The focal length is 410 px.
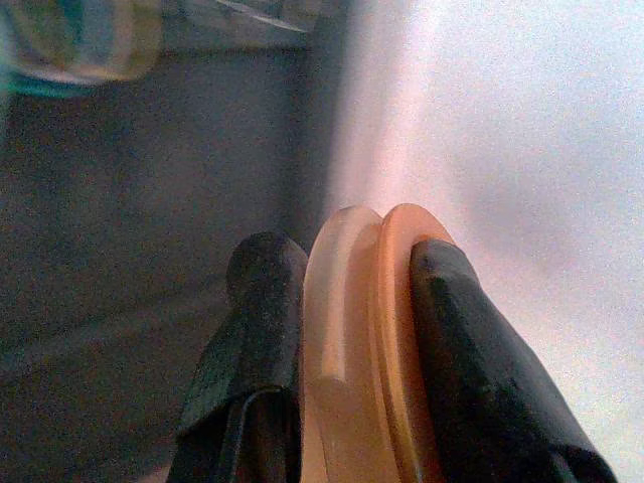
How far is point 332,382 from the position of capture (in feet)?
0.217

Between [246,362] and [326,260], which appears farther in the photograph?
[326,260]

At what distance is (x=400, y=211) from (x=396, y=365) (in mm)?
41

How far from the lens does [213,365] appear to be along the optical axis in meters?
0.061

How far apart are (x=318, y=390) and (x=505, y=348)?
0.030 metres

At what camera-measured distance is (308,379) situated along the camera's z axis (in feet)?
0.229

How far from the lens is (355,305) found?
7.5 cm

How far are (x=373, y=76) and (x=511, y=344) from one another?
43.8 cm

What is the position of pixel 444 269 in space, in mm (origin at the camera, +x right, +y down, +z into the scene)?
(22, 5, 74)

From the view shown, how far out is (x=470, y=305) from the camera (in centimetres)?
6.5

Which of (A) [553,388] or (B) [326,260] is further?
(B) [326,260]

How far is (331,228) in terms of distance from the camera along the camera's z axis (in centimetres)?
9.4

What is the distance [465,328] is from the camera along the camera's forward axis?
60 mm

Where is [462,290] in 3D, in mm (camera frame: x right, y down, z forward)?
(23, 8, 68)

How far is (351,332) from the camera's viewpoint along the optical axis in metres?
0.071

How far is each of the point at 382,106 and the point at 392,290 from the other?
16.45 inches

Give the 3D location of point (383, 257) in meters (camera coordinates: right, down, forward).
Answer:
(0.012, 0.003, 0.081)

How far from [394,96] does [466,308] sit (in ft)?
1.348

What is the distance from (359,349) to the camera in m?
0.069
